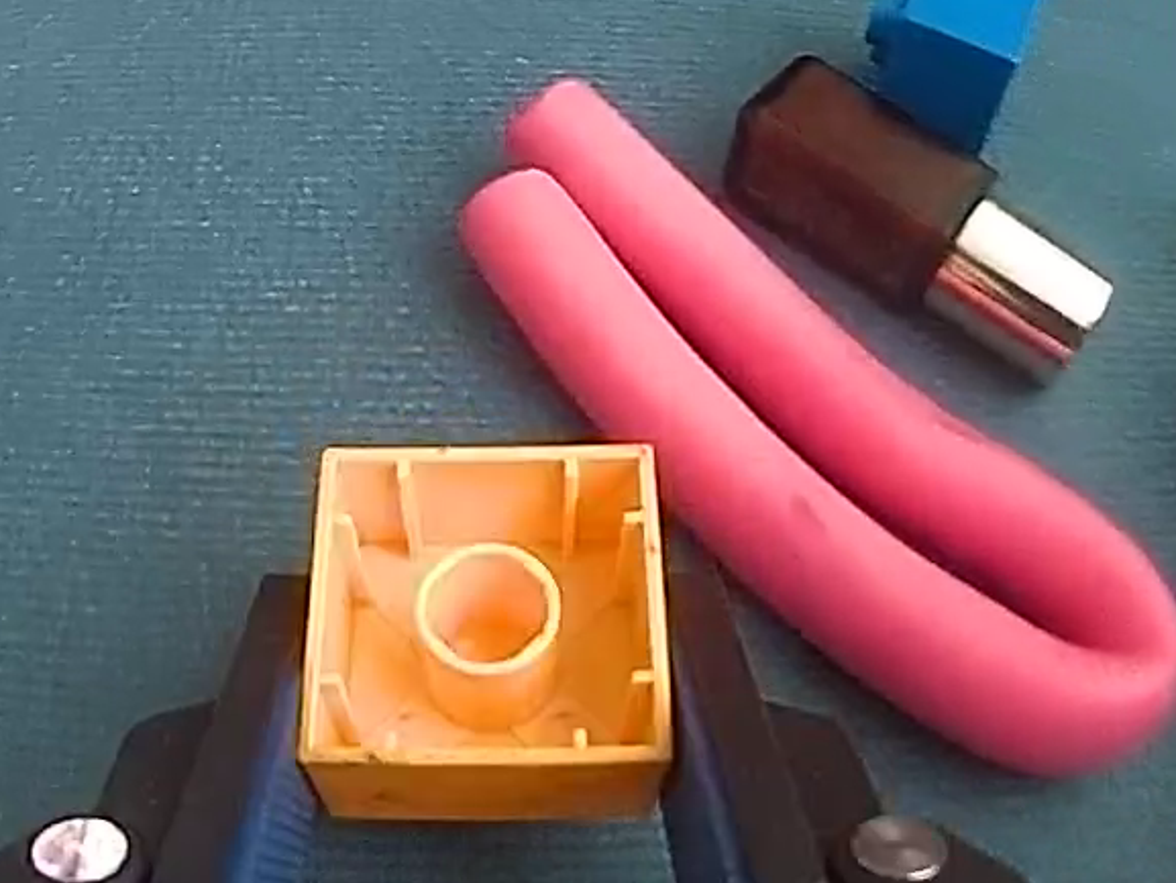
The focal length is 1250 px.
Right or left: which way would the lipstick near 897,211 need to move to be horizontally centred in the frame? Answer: left
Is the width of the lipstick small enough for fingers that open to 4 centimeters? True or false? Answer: true
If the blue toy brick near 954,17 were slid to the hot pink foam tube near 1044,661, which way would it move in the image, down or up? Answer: down
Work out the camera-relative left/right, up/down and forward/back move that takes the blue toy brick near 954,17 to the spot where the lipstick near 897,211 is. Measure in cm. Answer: left: 1.2, then down: 2.9, then back: 0.6
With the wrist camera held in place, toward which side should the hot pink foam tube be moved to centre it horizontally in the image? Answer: left
